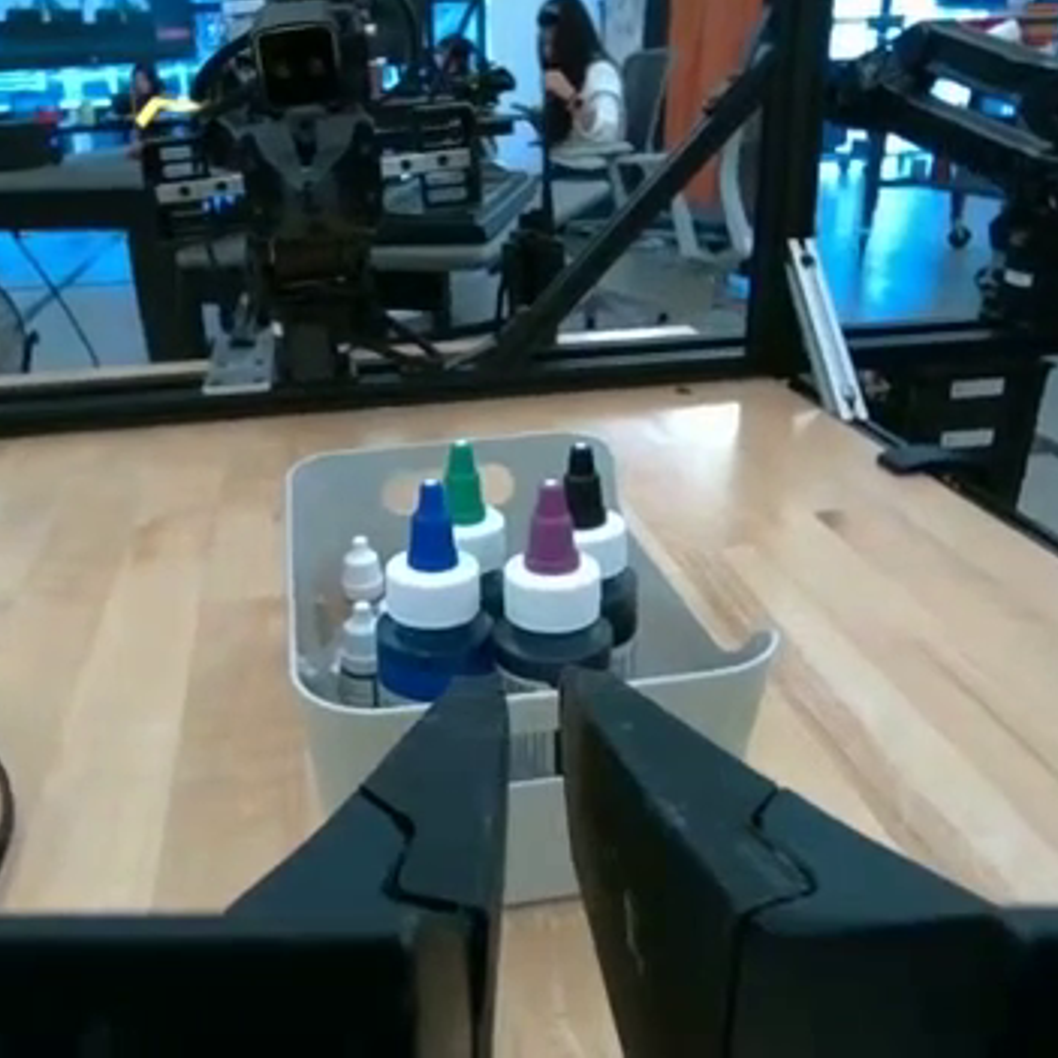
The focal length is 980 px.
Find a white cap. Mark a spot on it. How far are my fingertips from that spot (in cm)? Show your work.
Where the fingertips would meet: at (523, 695), depth ≈ 11.0 cm
White cap: at (429, 595), depth ≈ 26.7 cm
Ahead = object depth − fingertip depth = 26.7 − 11.0 = 15.7 cm
Right of the fingertips ≈ -1.1 cm
Down from the fingertips ≈ 0.0 cm
Straight-line distance = √(ahead² + right² + down²) = √(15.7² + (-1.1)² + 0.0²) = 15.7 cm
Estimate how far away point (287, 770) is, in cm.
36.1
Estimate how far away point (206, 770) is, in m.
0.363
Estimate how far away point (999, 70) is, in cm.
78.5
